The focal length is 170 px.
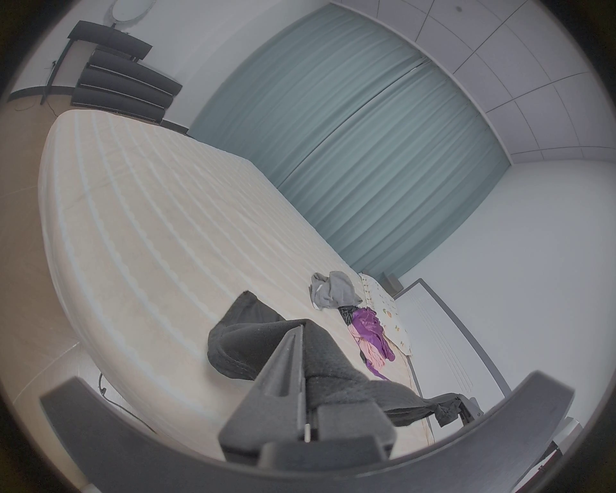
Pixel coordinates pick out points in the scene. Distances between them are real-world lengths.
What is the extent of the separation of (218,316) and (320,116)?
192.2 cm

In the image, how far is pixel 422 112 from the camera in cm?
124.3

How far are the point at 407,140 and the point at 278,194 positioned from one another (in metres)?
1.427

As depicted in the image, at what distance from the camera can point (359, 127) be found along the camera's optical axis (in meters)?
1.429

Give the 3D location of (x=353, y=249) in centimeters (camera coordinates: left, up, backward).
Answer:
(-50.5, -3.4, -179.4)

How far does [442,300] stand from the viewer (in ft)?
3.510

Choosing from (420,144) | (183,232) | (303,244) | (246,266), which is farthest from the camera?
(420,144)

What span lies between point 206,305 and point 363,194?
5.472 ft

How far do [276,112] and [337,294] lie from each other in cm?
194.4

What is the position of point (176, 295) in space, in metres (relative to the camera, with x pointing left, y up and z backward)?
(0.240, -0.090, -0.251)

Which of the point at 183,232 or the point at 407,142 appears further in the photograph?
the point at 407,142

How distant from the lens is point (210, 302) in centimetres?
30.1

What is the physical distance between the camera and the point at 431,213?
153.4 cm

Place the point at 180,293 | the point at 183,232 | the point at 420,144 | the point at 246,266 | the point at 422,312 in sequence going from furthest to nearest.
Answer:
the point at 420,144 > the point at 422,312 > the point at 246,266 > the point at 183,232 > the point at 180,293

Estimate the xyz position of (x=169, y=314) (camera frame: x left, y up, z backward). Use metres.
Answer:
(0.233, -0.114, -0.219)

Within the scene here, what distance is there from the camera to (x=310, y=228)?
1.377 m

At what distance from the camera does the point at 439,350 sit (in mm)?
764

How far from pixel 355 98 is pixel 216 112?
1713 mm

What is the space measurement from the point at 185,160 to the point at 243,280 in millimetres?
581

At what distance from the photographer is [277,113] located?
4.974ft

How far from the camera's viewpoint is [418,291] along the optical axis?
1336 millimetres

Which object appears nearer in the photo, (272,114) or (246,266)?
(246,266)

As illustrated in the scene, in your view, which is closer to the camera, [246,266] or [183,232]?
[183,232]
